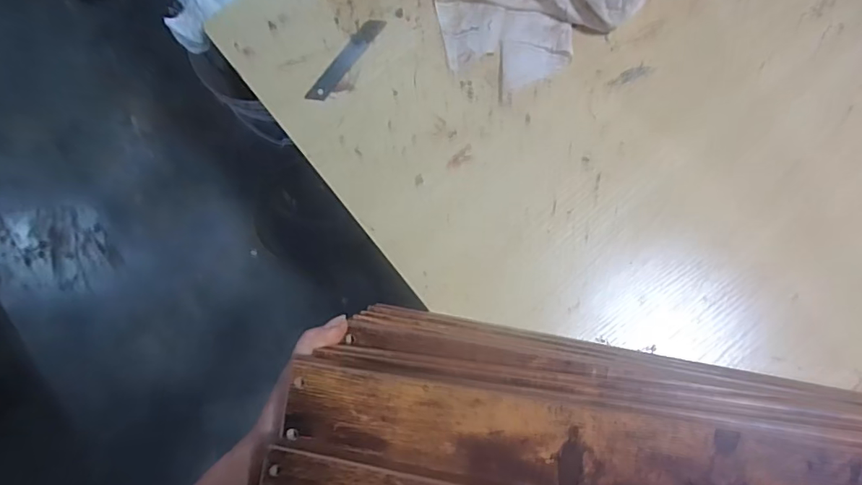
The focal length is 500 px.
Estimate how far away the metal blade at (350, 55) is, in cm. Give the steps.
Opposite edges: (379, 19), (314, 100)
True size ≈ 9.6 cm
Size in the image = sqrt((379 - 314)^2 + (100 - 19)^2) = 104 px
Distance from the camera = focal length * true size / size in the image = 500 * 9.6 / 104 = 46.2 cm
